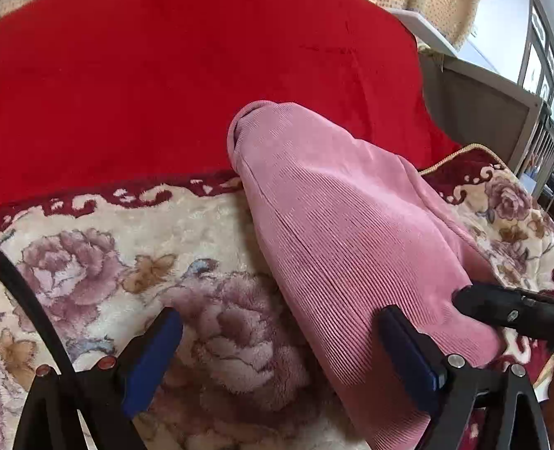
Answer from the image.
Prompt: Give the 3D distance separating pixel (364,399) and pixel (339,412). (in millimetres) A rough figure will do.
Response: 35 mm

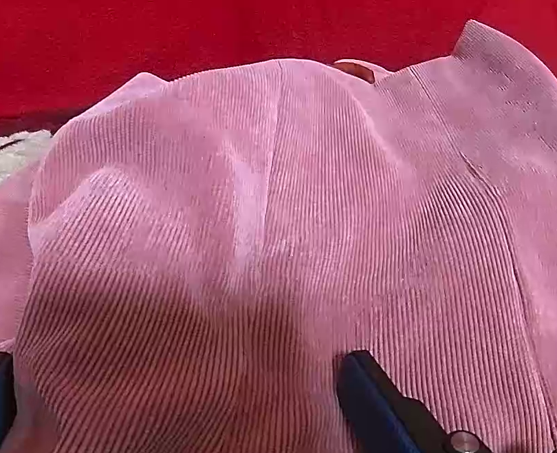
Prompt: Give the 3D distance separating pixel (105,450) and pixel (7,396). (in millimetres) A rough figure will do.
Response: 28 mm

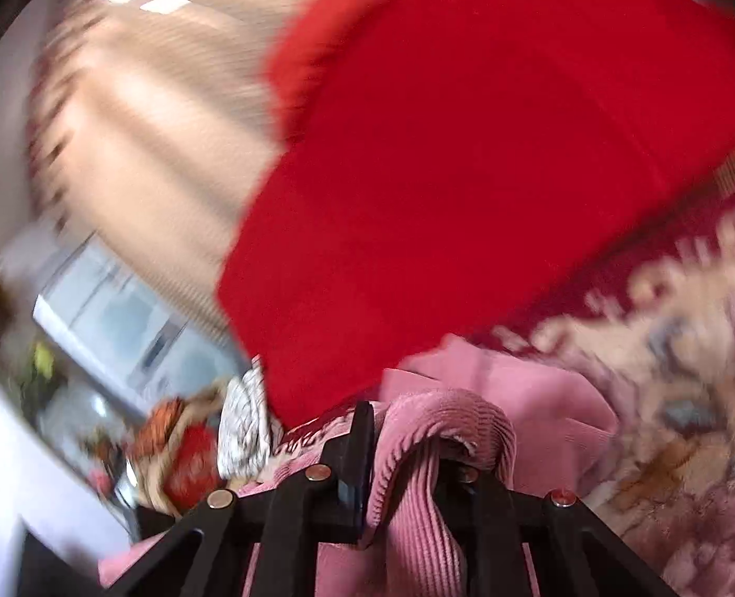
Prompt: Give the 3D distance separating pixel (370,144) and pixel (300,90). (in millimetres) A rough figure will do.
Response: 218 mm

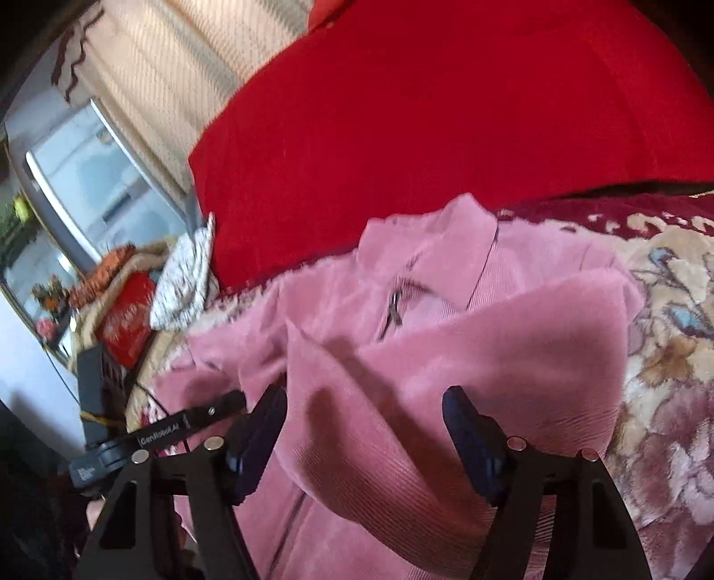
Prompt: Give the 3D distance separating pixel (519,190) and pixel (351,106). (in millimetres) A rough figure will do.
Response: 312 mm

